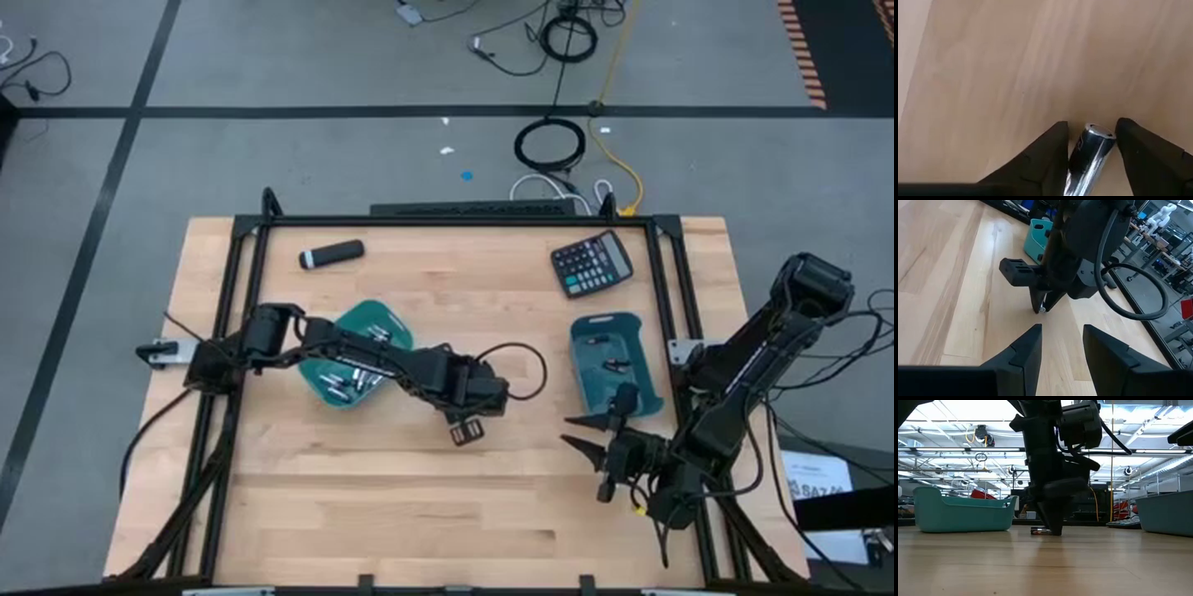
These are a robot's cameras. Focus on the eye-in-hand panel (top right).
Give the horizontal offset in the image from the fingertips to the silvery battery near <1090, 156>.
5 mm left.

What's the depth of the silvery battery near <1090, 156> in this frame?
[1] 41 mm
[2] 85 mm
2

